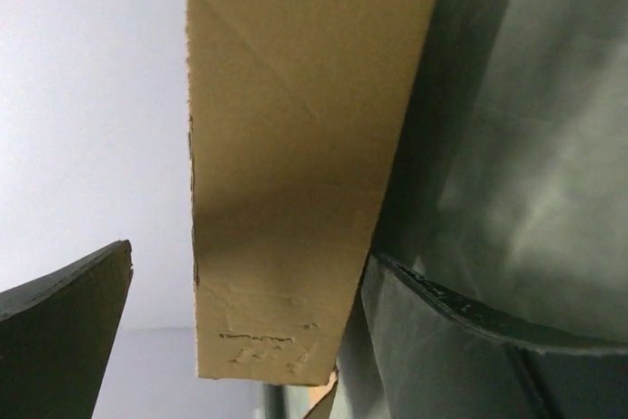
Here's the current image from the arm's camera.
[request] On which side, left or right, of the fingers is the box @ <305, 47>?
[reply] Right
